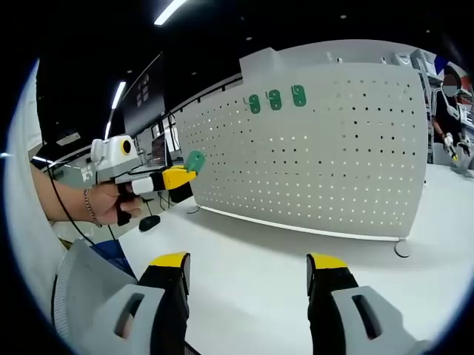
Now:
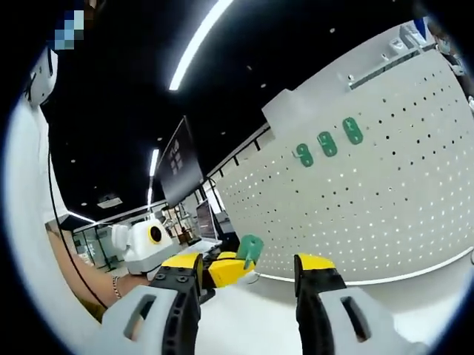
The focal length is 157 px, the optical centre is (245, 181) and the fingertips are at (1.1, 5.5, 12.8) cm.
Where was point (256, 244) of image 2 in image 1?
[199, 158]
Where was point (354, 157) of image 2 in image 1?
[294, 115]
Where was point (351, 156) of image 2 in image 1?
[293, 114]
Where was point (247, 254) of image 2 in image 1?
[191, 165]
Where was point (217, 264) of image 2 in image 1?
[169, 170]
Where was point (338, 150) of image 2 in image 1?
[282, 106]
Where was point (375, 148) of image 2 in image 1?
[314, 113]
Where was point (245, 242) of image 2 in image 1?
[191, 156]
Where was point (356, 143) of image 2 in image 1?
[299, 105]
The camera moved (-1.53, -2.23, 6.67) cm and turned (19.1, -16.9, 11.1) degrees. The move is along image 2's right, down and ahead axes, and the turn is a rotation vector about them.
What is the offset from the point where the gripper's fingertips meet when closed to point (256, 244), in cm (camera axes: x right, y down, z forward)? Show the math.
Match in image 1: (199, 158)
Lens distortion: too large to triangulate
Depth by eye ~ 16.1 cm
Right of the camera ~ 1.2 cm
Down from the camera ~ 6.8 cm
Offset = (right, down, depth) - fingertips = (1.2, 6.8, 16.1) - (1.1, 5.5, 12.8) = (0.1, 1.3, 3.3) cm
Between the fingers? no
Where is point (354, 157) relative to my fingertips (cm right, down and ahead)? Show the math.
Match in image 1: (294, 115)
Lens distortion: too large to triangulate
Depth by eye ~ 20.8 cm
Right of the camera ~ 17.6 cm
Down from the camera ~ -4.0 cm
Offset = (right, down, depth) - fingertips = (17.6, -4.0, 20.8) - (1.1, 5.5, 12.8) = (16.5, -9.5, 8.0) cm
Between the fingers? no
